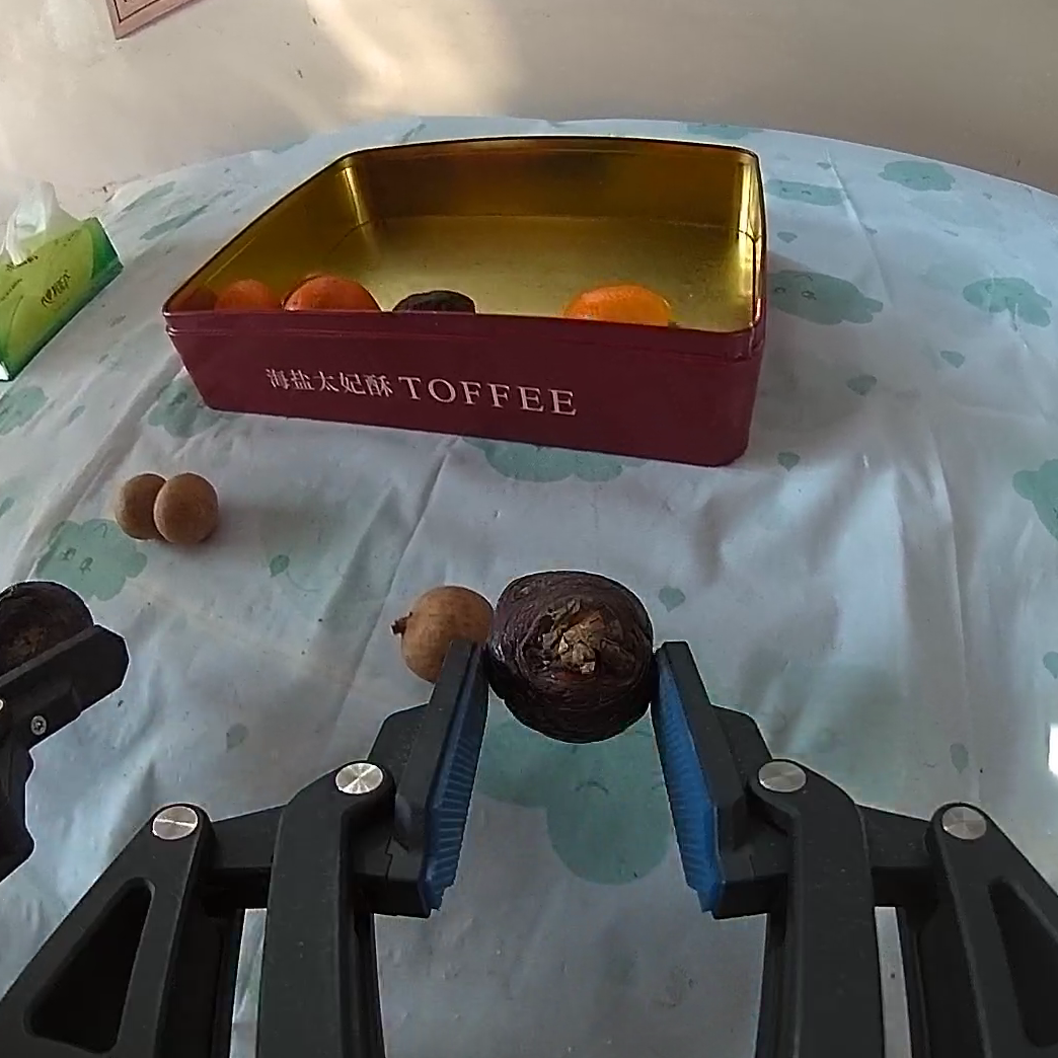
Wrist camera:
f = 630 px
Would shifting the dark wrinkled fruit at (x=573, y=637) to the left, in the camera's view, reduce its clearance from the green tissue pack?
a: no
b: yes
b
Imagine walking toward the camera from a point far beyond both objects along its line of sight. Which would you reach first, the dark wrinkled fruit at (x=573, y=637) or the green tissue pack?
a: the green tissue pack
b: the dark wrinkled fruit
a
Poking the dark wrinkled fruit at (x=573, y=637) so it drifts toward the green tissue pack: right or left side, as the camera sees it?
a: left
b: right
b
